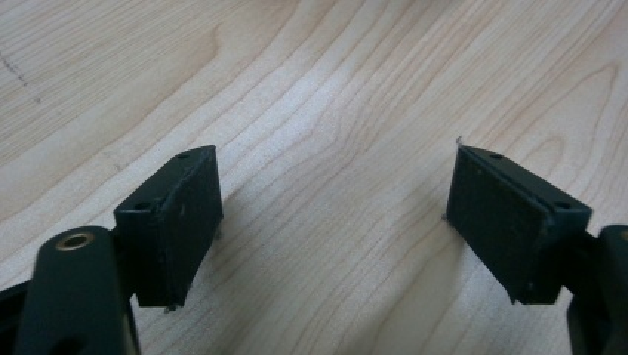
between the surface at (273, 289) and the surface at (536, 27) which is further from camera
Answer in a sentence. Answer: The surface at (536, 27) is the more distant one.
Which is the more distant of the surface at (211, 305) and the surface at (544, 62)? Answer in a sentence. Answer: The surface at (544, 62) is further.
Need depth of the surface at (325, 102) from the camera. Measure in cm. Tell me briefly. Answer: About 11.9 cm from the camera.
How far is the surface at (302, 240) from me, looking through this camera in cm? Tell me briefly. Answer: About 9.8 cm from the camera.
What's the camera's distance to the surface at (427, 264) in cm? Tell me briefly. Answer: Depth: 9.5 cm.
